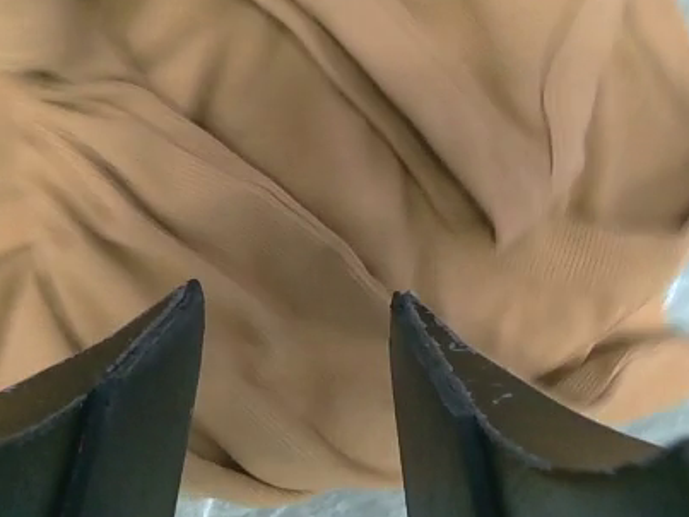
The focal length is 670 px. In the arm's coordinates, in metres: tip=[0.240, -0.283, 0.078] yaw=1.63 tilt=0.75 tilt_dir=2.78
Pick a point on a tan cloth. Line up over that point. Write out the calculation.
Tan cloth: pixel (82, 83)
Going straight down, the gripper lands at: (249, 259)
Gap right in the image ≈ -0.041 m
Gap up in the image ≈ 0.048 m
Image right, in the arm's axes = (cos(yaw), sin(yaw)) = (cos(1.63), sin(1.63)) = (-0.059, 0.998)
Image up, in the arm's axes = (-sin(yaw), cos(yaw)) = (-0.998, -0.059)
Move = gap right × image right + gap up × image up = -0.041 × (-0.059, 0.998) + 0.048 × (-0.998, -0.059) = (-0.045, -0.044) m
New position = tip + move = (0.240, -0.283) + (-0.045, -0.044) = (0.195, -0.327) m
Length of the move = √((-0.045)² + (-0.044)²) = 0.063 m
Already lined up (within 0.02 m)? 0.063 ≥ 0.02, so no
